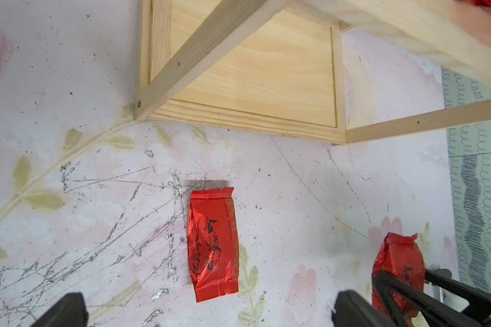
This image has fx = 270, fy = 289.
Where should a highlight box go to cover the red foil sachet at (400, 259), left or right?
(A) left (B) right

B

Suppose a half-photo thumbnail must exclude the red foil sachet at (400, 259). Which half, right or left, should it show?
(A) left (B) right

A

